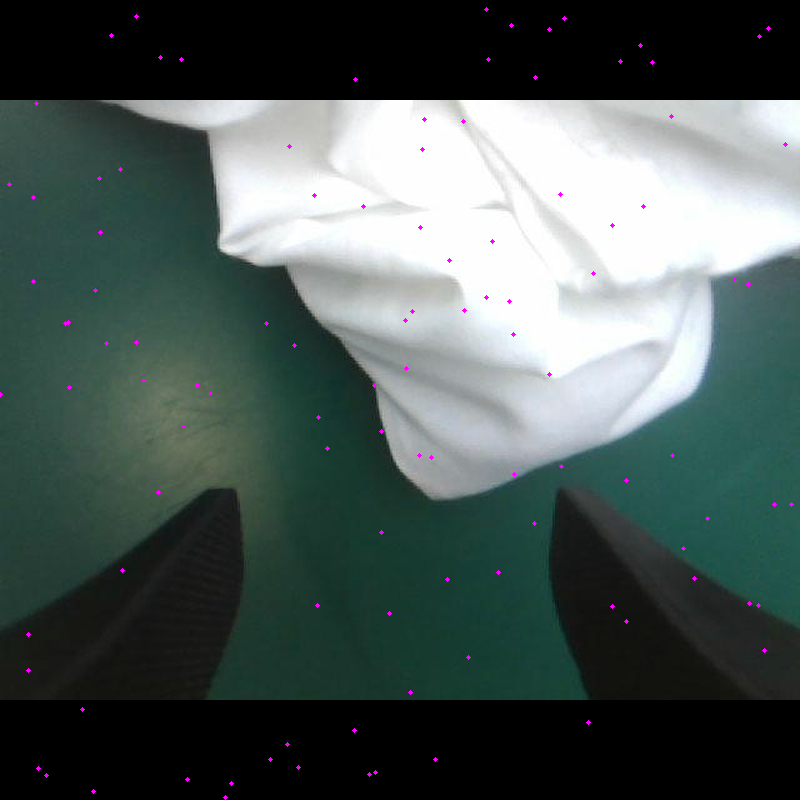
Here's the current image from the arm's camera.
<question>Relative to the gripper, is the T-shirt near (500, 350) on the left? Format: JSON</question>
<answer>{"value": false}</answer>
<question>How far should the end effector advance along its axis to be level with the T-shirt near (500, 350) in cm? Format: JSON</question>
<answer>{"value_cm": 1.2}</answer>
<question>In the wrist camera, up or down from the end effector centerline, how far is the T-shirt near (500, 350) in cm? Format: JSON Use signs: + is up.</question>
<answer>{"up_cm": 3.3}</answer>
